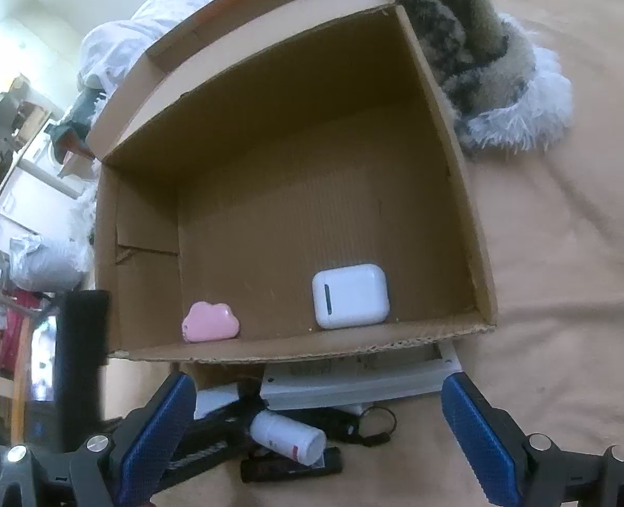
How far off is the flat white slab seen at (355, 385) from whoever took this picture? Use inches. 7
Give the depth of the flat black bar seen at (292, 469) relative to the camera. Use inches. 7
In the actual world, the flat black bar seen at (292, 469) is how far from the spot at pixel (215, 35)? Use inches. 17
